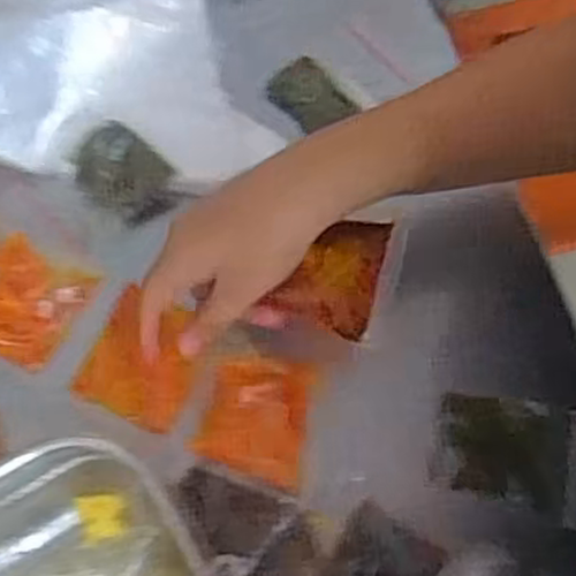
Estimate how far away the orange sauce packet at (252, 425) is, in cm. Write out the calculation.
Opposite edges: (261, 357), (245, 479)
True span ≈ 7.2 cm
Span in pixels = √((261 − 245)² + (479 − 357)²) = 123 px
Focal length ≈ 840 px
Depth = focal length × true span / span in pixels = 840 × 7.2 / 123 = 49.2 cm
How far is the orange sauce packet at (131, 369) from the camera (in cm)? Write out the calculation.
Opposite edges: (177, 310), (118, 417)
True span ≈ 7.6 cm
Span in pixels = √((177 − 118)² + (417 − 310)²) = 122 px
Depth = focal length × true span / span in pixels = 840 × 7.6 / 122 = 52.3 cm
